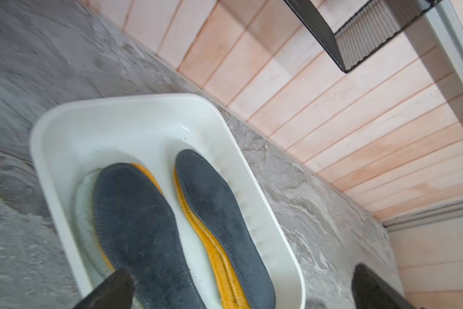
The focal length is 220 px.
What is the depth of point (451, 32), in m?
0.341
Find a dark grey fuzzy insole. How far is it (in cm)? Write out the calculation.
Position in the image: (210, 198)
Edges: (182, 151), (274, 306)
Size in pixels = sqrt((274 - 182)**2 + (306 - 151)**2) = 180 px
Physical size ~ 25.5 cm
Distance from the camera = focal length * physical size / size in pixels = 220 * 25.5 / 180 = 31.2 cm
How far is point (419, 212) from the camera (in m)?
0.762
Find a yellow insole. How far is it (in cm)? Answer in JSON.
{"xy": [236, 307], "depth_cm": 30.2}
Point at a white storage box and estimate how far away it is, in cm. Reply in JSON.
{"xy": [88, 135], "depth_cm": 26.7}
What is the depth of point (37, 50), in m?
0.296
